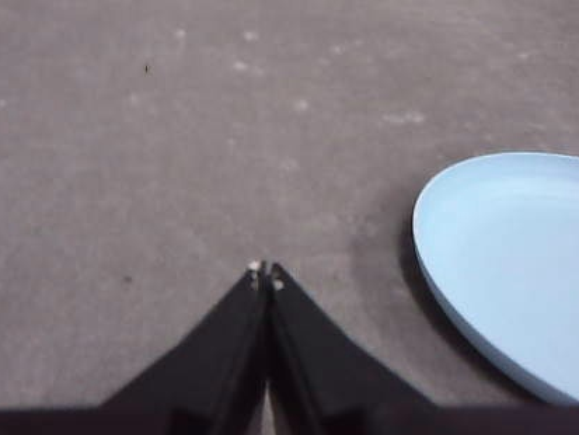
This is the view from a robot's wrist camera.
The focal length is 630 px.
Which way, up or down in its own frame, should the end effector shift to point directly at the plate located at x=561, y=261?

The gripper should go down.

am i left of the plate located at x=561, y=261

yes

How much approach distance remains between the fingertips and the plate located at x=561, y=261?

The plate located at x=561, y=261: 19.6cm.

